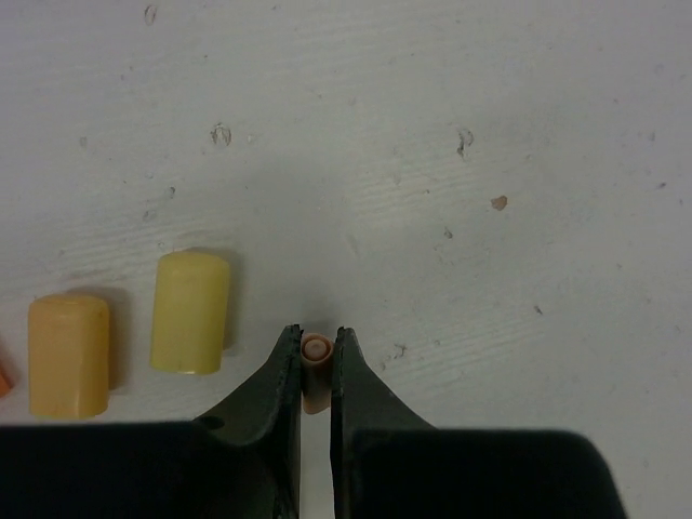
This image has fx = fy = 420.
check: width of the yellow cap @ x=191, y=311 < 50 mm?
Yep.

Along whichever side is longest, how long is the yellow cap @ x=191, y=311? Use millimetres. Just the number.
41

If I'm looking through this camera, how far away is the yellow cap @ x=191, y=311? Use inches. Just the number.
5.4

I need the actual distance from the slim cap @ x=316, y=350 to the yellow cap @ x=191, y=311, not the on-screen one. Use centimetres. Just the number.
4.5

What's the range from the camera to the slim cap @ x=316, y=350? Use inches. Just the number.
4.9

